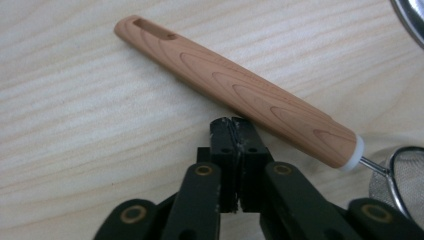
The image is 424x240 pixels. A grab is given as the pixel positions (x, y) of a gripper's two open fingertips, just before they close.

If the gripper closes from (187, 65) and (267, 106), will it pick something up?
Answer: No

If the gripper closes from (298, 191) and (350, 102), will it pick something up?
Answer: No

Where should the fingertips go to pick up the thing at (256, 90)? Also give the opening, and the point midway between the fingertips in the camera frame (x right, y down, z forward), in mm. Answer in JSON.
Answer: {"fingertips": [[210, 124], [251, 53]], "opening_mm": 45, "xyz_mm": [10, -17, 117]}

